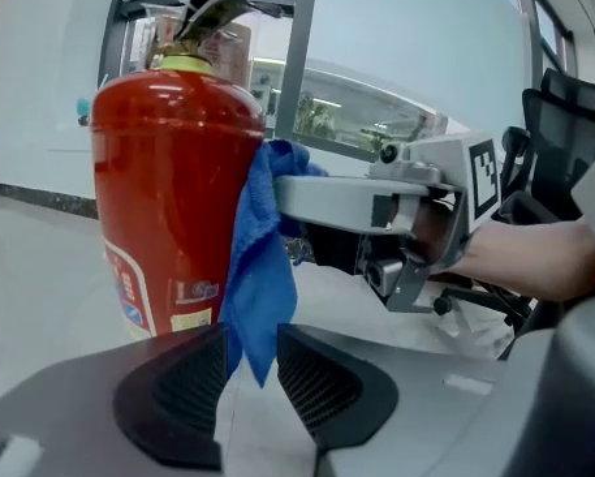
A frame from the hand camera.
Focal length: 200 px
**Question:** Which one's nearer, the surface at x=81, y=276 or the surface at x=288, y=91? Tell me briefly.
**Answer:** Should be the surface at x=81, y=276.

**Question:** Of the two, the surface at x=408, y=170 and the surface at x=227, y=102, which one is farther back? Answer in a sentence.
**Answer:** The surface at x=408, y=170 is deeper.

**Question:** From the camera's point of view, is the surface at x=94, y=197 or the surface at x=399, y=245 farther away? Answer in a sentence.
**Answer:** The surface at x=94, y=197 is the farther one.

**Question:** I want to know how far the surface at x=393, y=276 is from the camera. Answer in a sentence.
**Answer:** It's about 0.156 m away.

